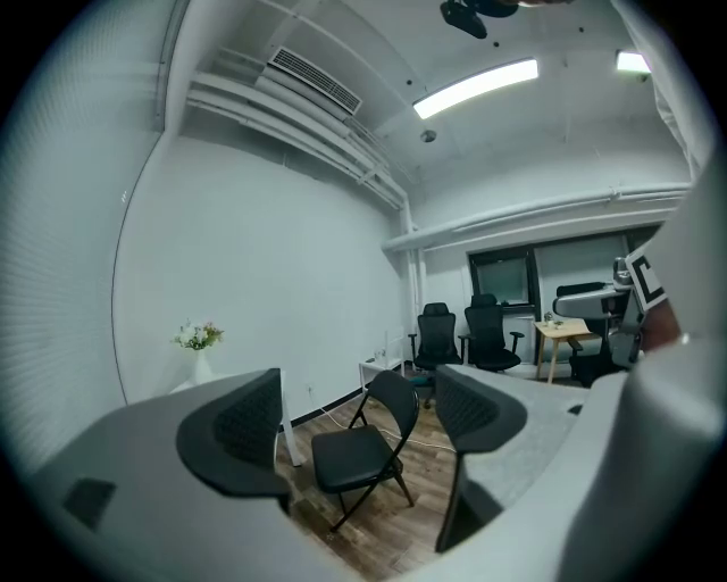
Of pixel <228, 304> and pixel <349, 373>, the one in front from the camera's view is pixel <228, 304>.
Measured from the camera, the closer of pixel <337, 248> and pixel <411, 192> is pixel <337, 248>.
Pixel <280, 307> lies at roughly 1.4 m from the camera.
The actual distance between pixel <412, 255> and pixel <280, 307> is close to 2.1 m.
